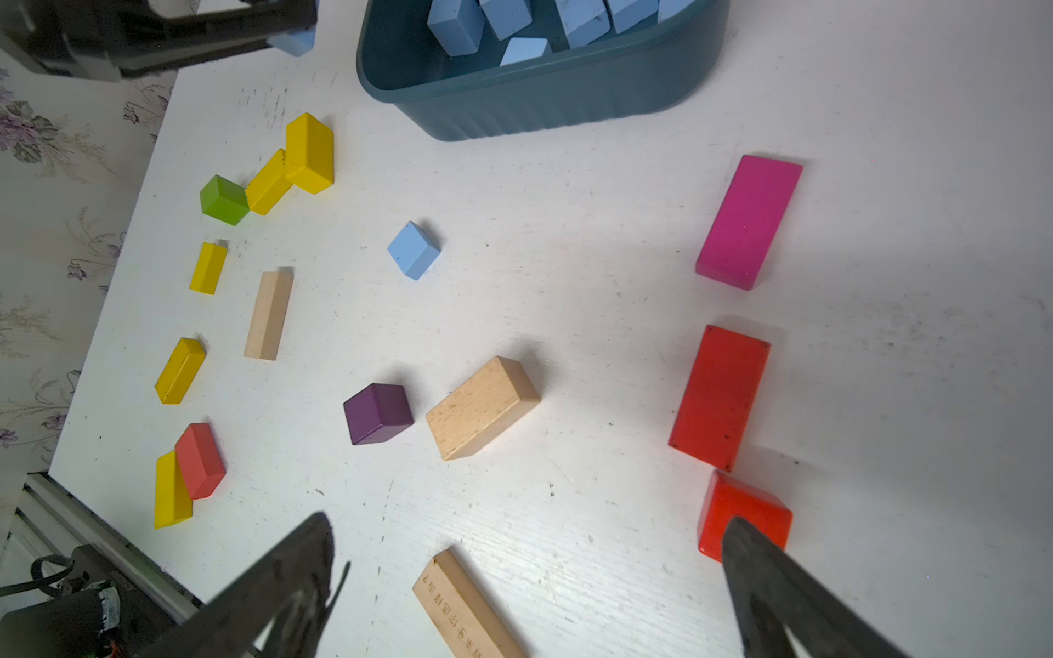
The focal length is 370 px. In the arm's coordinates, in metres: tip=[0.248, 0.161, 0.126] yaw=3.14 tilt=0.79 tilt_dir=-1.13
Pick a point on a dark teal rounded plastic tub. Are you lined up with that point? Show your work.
Dark teal rounded plastic tub: pixel (634, 72)
Going straight down, the gripper lands at: (616, 476)
Offset right in the picture ~ 0.028 m
Offset up in the picture ~ 0.197 m
Picture right, in the arm's axes = (cos(yaw), sin(yaw)) = (cos(3.14), sin(3.14)) = (-1.000, 0.002)
Picture up, in the arm's axes = (-sin(yaw), cos(yaw)) = (-0.002, -1.000)
Move = offset right * picture right + offset up * picture up = 0.028 * (-1.000, 0.002) + 0.197 * (-0.002, -1.000) = (-0.028, -0.197) m
New position = tip + move = (0.248, 0.161) + (-0.028, -0.197) = (0.220, -0.036) m
Distance to move = sqrt((-0.028)**2 + (-0.197)**2) = 0.199 m
Lined up (within 0.02 m)? 0.199 >= 0.02, so no
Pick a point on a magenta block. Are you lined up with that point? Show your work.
Magenta block: pixel (758, 195)
Going straight down, the gripper lands at: (616, 476)
Offset right in the picture ~ 0.081 m
Offset up in the picture ~ 0.131 m
Picture right, in the arm's axes = (cos(yaw), sin(yaw)) = (cos(3.14), sin(3.14)) = (-1.000, 0.002)
Picture up, in the arm's axes = (-sin(yaw), cos(yaw)) = (-0.002, -1.000)
Move = offset right * picture right + offset up * picture up = 0.081 * (-1.000, 0.002) + 0.131 * (-0.002, -1.000) = (-0.081, -0.131) m
New position = tip + move = (0.248, 0.161) + (-0.081, -0.131) = (0.167, 0.030) m
Distance to move = sqrt((-0.081)**2 + (-0.131)**2) = 0.154 m
Lined up (within 0.02 m)? 0.154 >= 0.02, so no
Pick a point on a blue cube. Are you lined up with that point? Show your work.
Blue cube: pixel (414, 252)
Going straight down, the gripper lands at: (616, 476)
Offset right in the picture ~ -0.136 m
Offset up in the picture ~ 0.139 m
Picture right, in the arm's axes = (cos(yaw), sin(yaw)) = (cos(3.14), sin(3.14)) = (-1.000, 0.002)
Picture up, in the arm's axes = (-sin(yaw), cos(yaw)) = (-0.002, -1.000)
Move = offset right * picture right + offset up * picture up = -0.136 * (-1.000, 0.002) + 0.139 * (-0.002, -1.000) = (0.136, -0.139) m
New position = tip + move = (0.248, 0.161) + (0.136, -0.139) = (0.384, 0.022) m
Distance to move = sqrt(0.136**2 + (-0.139)**2) = 0.194 m
Lined up (within 0.02 m)? 0.194 >= 0.02, so no
